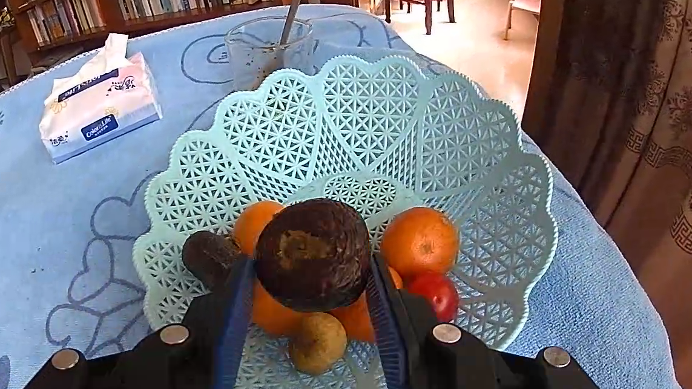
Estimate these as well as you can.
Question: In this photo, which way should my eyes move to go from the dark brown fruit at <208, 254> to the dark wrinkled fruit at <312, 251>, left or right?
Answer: right

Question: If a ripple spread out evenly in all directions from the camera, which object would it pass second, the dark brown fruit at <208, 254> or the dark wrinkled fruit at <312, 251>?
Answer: the dark brown fruit

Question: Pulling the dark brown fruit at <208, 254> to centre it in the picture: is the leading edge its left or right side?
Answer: right

